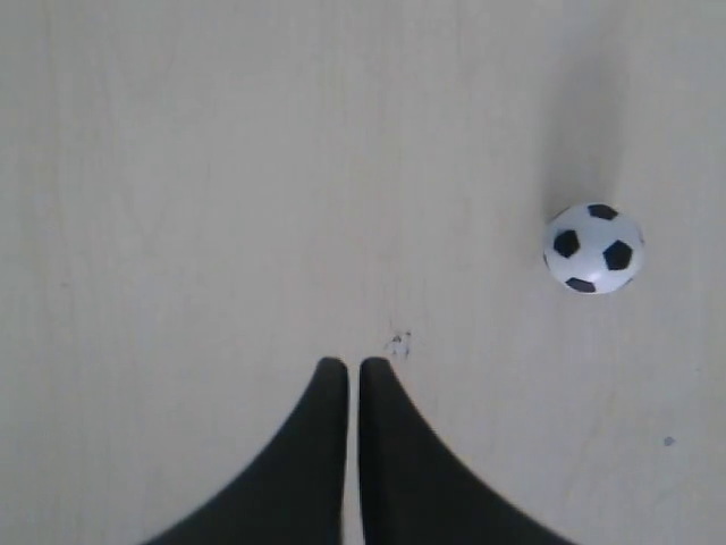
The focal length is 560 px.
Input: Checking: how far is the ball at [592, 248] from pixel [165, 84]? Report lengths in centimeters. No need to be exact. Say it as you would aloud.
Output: seventeen centimetres
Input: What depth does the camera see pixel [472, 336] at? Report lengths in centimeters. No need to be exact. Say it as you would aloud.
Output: twenty-three centimetres
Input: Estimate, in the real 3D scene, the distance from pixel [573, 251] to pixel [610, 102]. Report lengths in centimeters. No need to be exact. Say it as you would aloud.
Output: seven centimetres
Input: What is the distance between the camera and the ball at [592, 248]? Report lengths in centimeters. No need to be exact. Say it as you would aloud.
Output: twenty centimetres
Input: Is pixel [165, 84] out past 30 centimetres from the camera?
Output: no
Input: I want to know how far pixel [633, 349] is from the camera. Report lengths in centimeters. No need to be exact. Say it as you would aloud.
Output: twenty-four centimetres
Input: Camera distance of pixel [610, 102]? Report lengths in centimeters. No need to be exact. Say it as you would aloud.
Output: twenty-three centimetres
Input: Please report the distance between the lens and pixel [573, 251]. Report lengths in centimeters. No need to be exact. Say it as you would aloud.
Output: twenty centimetres
